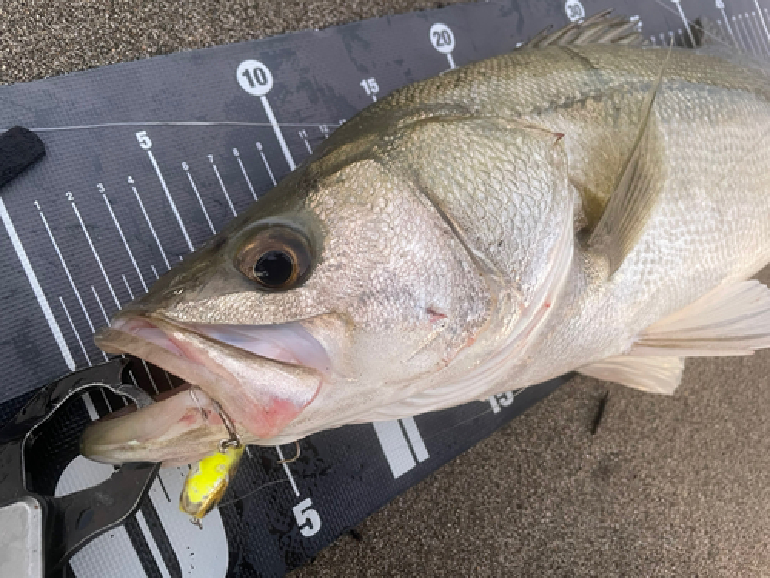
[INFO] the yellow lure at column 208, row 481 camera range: 236 millimeters.
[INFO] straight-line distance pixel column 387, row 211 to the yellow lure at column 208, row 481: 109 millimeters.
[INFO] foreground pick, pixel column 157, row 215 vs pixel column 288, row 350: Pixel column 288, row 350.
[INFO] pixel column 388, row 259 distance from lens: 207 millimeters.
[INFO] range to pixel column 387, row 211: 211 millimeters.
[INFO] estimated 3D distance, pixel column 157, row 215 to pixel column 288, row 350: 127 millimeters.
